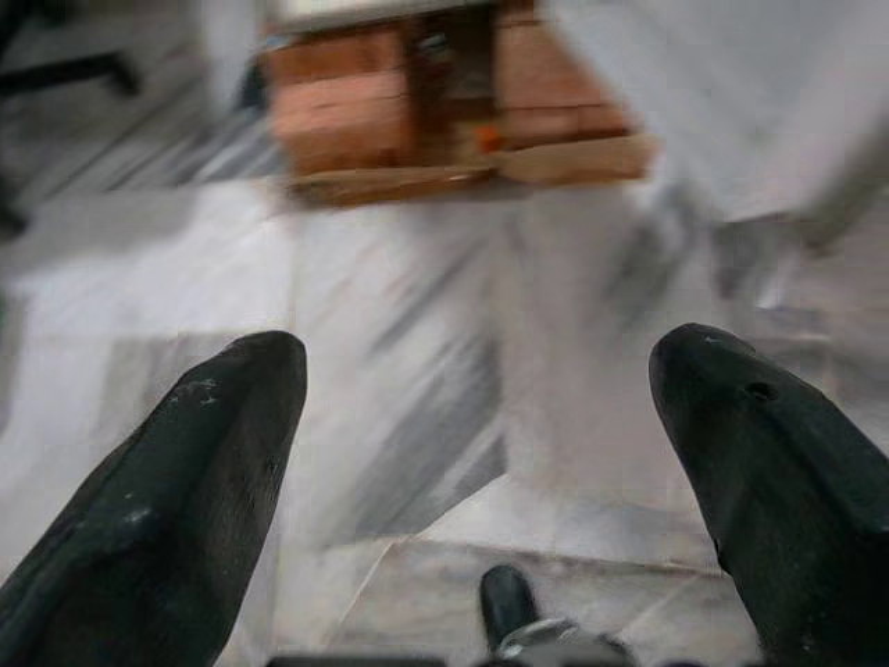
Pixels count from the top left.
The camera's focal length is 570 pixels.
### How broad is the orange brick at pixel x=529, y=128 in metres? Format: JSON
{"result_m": 0.050}

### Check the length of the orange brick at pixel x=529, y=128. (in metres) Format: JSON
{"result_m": 0.108}

